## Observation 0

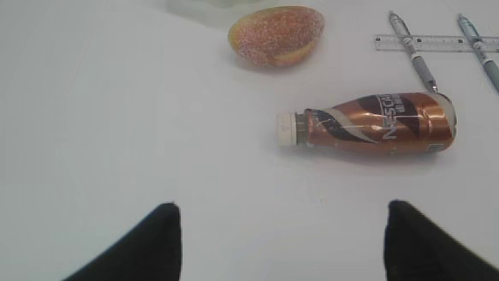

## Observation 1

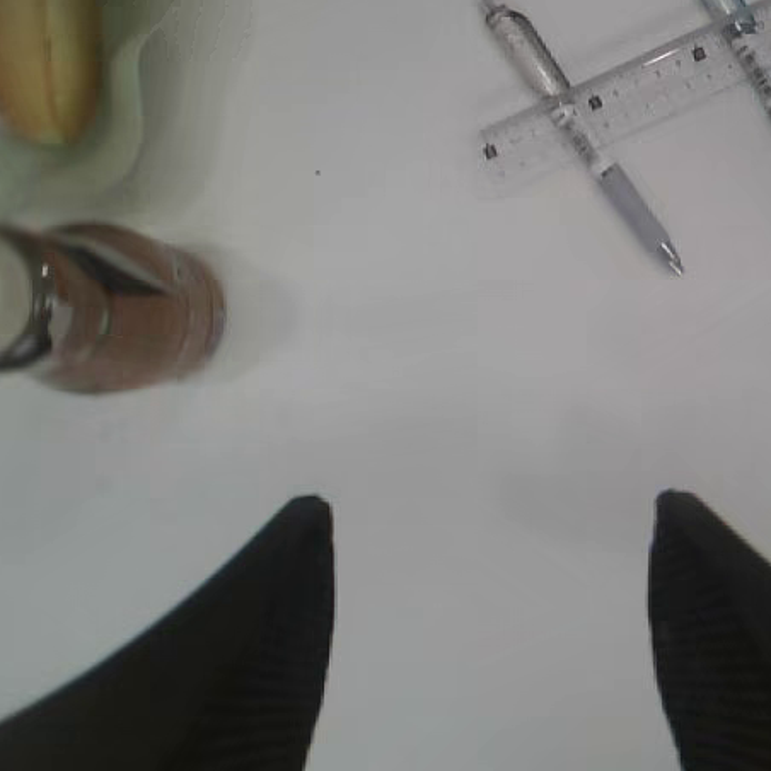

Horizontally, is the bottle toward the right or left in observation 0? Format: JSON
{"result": "right"}
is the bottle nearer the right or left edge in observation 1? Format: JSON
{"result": "left"}
